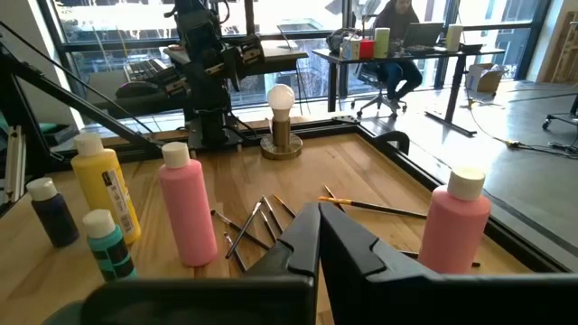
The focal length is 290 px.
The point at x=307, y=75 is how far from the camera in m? About 3.61 metres.
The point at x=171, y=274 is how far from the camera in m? About 0.37 metres.
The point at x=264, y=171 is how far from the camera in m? About 0.61 metres.
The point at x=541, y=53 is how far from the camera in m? About 4.29 metres.
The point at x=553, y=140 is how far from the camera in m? About 2.66 metres.
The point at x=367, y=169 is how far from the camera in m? About 0.60 metres.
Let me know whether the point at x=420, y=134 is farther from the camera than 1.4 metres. Yes.
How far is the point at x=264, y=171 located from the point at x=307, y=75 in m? About 3.20 metres.
